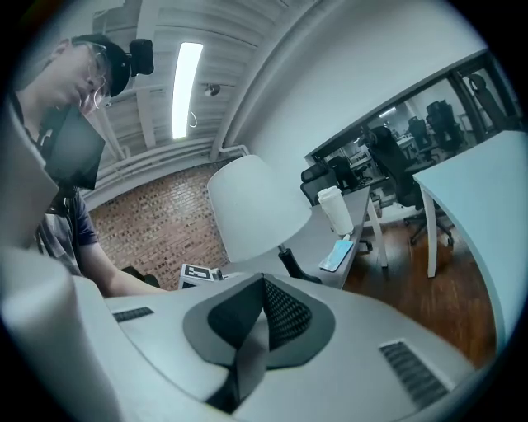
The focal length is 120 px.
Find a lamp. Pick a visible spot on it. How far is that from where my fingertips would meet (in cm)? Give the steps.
Where the fingertips would meet: pixel (254, 268), depth ≈ 10.7 cm
Lamp: pixel (257, 213), depth ≈ 20.8 cm
Forward = object depth - fingertip depth = 20.8 - 10.7 = 10.1 cm
Right of the fingertips ≈ -0.1 cm
Down from the fingertips ≈ -4.7 cm
Straight-line distance = √(forward² + right² + down²) = √(10.1² + (-0.1)² + (-4.7)²) = 11.1 cm
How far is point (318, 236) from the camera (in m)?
0.572
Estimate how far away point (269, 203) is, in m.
0.212
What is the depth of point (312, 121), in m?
1.462
